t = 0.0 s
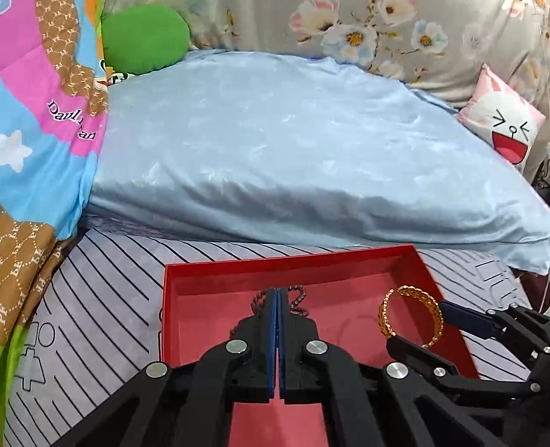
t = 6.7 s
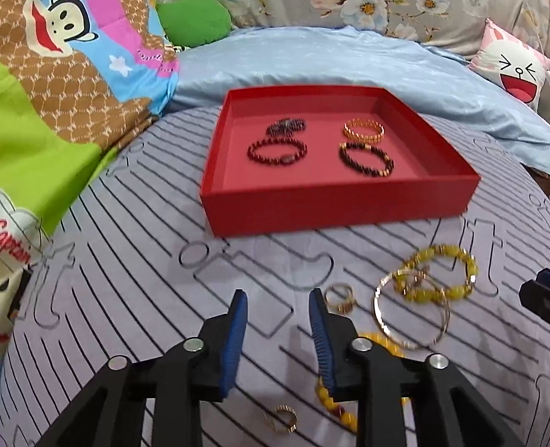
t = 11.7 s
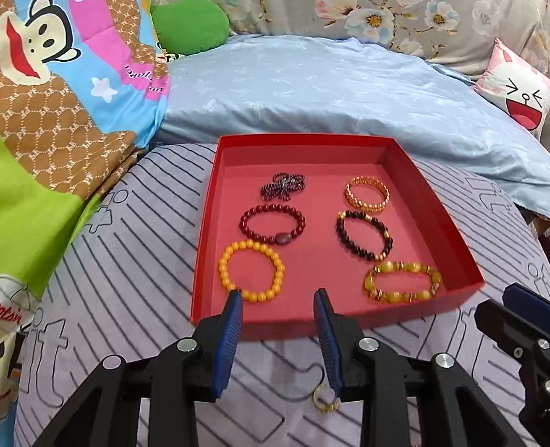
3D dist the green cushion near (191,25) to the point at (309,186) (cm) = 87.4
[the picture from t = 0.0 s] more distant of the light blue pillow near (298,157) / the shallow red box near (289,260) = light blue pillow
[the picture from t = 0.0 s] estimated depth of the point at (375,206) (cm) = 32.3
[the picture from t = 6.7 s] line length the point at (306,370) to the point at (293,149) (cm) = 23.8
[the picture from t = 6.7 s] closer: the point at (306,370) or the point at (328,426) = point at (328,426)
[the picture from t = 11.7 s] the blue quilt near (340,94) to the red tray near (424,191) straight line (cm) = 30.6
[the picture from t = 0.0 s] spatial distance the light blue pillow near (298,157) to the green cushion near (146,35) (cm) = 69.4
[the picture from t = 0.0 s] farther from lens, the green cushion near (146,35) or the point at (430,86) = point at (430,86)
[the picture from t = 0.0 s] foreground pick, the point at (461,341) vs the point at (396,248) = point at (461,341)
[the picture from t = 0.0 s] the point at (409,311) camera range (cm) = 23.7
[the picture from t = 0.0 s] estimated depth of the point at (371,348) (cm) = 20.6
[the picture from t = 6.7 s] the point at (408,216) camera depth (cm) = 20.5
